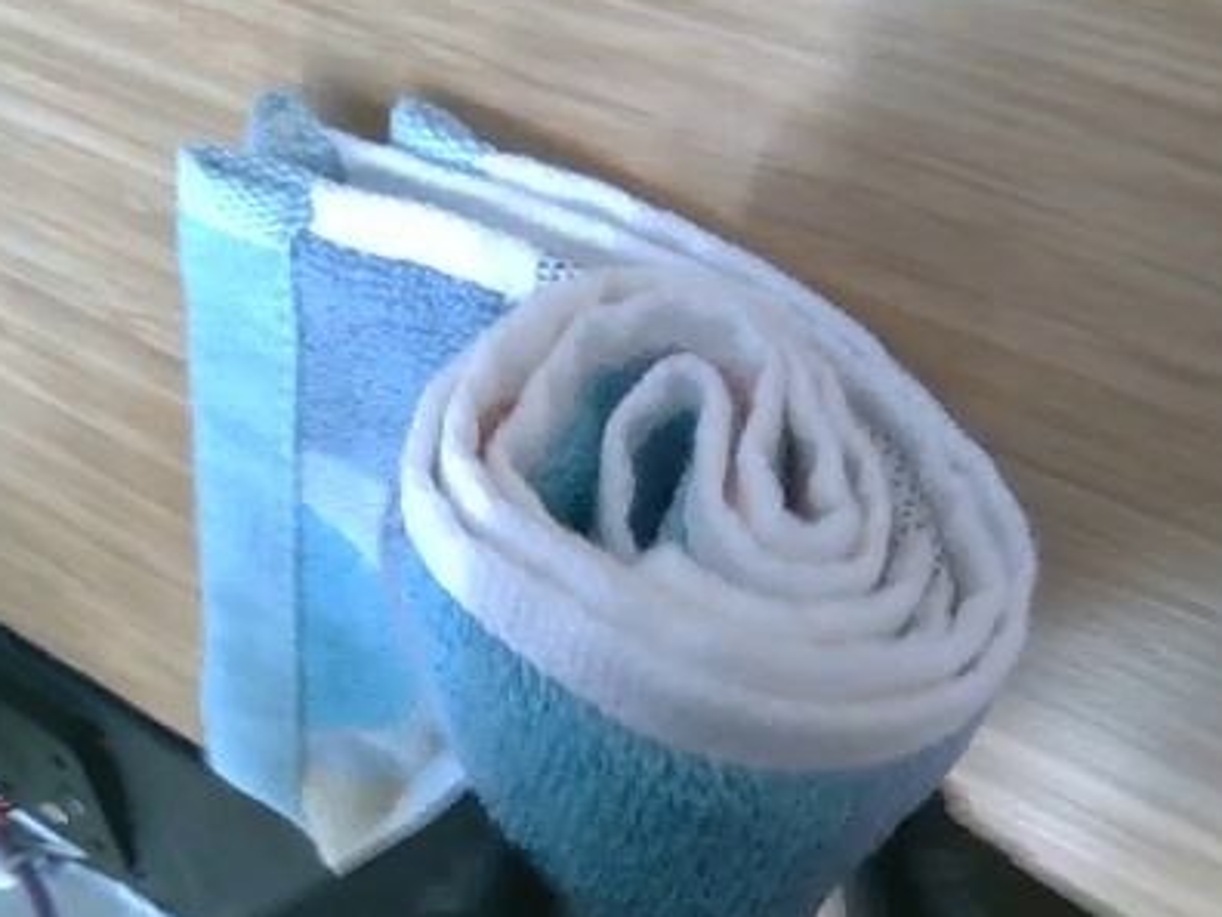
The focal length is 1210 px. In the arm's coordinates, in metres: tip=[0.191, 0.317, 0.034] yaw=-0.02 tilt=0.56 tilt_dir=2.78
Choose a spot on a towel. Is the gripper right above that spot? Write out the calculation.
Towel: pixel (594, 538)
Spot straight below the gripper: (796, 637)
Gap right in the image: about 0.003 m
Gap up in the image: about 0.048 m
Image right, in the arm's axes = (cos(yaw), sin(yaw)) = (cos(-0.02), sin(-0.02)) = (1.000, -0.020)
Image up, in the arm's axes = (-sin(yaw), cos(yaw)) = (0.020, 1.000)
Move = gap right * image right + gap up * image up = 0.003 * (1.000, -0.020) + 0.048 * (0.020, 1.000) = (0.004, 0.048) m
New position = tip + move = (0.191, 0.317) + (0.004, 0.048) = (0.195, 0.365) m
Distance to move = sqrt(0.004^2 + 0.048^2) = 0.048 m
Lined up (within 0.02 m)? 0.048 >= 0.02, so no
